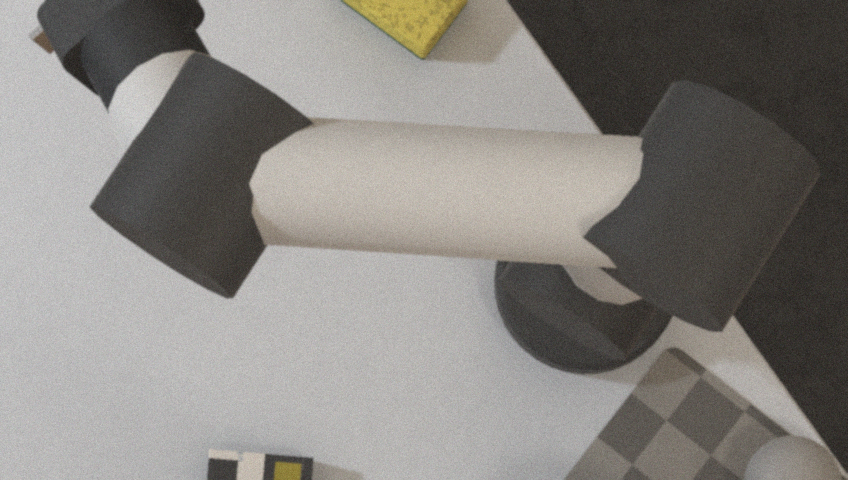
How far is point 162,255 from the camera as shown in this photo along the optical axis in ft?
5.963

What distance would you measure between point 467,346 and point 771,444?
227 millimetres

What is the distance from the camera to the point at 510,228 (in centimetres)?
175.8

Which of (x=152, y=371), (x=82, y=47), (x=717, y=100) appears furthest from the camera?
(x=152, y=371)

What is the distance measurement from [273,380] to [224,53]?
0.240 m

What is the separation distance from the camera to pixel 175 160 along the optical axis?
177.0cm

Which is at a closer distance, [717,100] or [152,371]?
[717,100]

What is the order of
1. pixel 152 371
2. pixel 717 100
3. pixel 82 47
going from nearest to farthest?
1. pixel 717 100
2. pixel 82 47
3. pixel 152 371

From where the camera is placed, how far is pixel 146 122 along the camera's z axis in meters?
1.809

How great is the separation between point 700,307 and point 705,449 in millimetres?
479

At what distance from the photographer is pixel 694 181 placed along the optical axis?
1729mm

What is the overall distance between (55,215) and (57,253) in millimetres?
27

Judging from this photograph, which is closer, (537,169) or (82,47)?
(537,169)

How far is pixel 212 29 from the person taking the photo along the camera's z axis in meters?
2.239

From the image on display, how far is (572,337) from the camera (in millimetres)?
2100

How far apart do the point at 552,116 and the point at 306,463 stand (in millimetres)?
310

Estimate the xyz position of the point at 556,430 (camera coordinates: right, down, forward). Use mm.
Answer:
(94, 135, 2204)

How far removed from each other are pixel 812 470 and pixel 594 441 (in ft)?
0.528

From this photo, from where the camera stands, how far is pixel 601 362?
7.142 feet

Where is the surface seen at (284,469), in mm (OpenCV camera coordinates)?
(-97, 160, 2165)

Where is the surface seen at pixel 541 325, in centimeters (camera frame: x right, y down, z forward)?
(8.3, 6.0, 217.9)

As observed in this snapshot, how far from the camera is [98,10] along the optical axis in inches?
74.07

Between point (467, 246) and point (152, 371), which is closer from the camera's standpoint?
point (467, 246)
